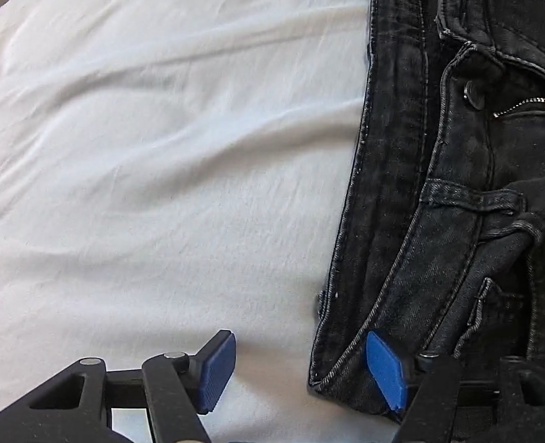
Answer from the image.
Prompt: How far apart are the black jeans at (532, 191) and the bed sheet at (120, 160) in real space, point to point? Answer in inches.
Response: Around 7.5 in.

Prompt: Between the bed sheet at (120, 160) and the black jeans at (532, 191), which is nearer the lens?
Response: The black jeans.

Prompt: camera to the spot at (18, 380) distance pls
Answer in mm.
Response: Around 139 mm.

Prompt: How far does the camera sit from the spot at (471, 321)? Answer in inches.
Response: Around 5.3 in.

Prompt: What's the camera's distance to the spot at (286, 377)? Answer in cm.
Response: Around 13.5 cm.

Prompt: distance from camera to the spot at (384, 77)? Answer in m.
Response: Around 0.174 m.

